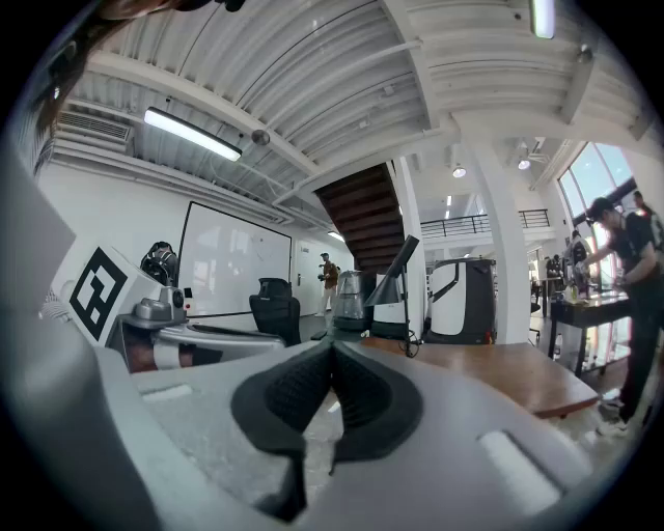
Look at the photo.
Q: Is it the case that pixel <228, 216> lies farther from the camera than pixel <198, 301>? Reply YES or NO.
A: YES
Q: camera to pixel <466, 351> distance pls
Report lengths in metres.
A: About 0.63 m from the camera.
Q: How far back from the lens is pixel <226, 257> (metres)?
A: Close to 1.30 m.
